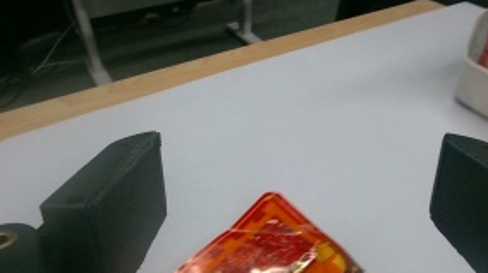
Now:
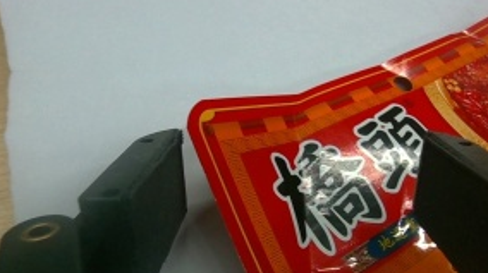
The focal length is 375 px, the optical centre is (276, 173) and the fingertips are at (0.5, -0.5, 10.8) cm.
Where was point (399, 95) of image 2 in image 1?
out of view
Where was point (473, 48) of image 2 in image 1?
[234, 241]
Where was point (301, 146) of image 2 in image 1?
out of view
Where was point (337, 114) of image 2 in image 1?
out of view
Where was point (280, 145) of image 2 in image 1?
out of view
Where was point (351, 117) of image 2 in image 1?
out of view
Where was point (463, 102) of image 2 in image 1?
out of view
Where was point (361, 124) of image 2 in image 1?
out of view
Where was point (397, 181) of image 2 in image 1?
out of view
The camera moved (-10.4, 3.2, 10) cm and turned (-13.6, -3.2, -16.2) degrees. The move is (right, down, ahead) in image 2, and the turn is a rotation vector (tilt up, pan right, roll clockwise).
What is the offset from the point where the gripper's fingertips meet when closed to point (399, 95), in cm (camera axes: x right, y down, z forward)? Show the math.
Same point in image 1: out of view, so can't triangulate
Estimated depth ≈ 14.1 cm
Right of the camera = (x − centre x) × depth / focal length = (399 − 276) × 14.1 / 375 = 4.6 cm
Down from the camera = (y − centre y) × depth / focal length = (95 − 173) × 14.1 / 375 = -2.9 cm
From the fingertips = (right, down, depth) − fingertips = (4.6, -2.9, 14.1) − (0.5, -0.5, 10.8) = (4.1, -2.4, 3.3) cm
If I closed now, would that point be between the fingertips? no
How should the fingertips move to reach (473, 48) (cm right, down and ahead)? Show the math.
Same point in image 1: (234, 241)
Lens distortion: small
Corrected for the turn = (234, 241) rotated by (13.6, 3.2, 16.2) degrees = (251, 141)
Shift in x = 251 − 473 = -222 px
Pixels from centre = 251 − 276 = -25 px
Depth = (focal length × move right − pixels from centre × move ahead) / shift = (375 × (-10.4) − (-25) × 10) / (-222) = (-3900 − (-250)) / (-222) = -3650 / (-222) = 16.4 cm
Right of the camera = (x − centre x) × depth / focal length = (473 − 276) × 16.4 / 375 = 8.6 cm
Down from the camera = (y − centre y) × depth / focal length = (48 − 173) × 16.4 / 375 = -5.5 cm
From the fingertips = (right, down, depth) − fingertips = (8.6, -5.5, 16.4) − (0.5, -0.5, 10.8) = (8.1, -5.0, 5.6) cm
If I closed now, would that point be between the fingertips? no
